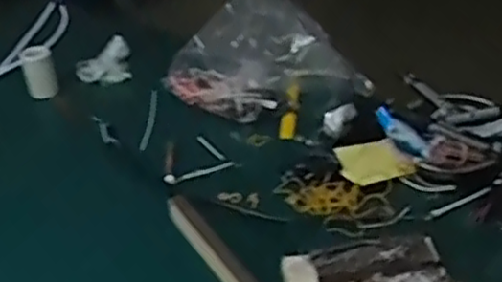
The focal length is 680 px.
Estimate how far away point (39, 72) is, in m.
0.94
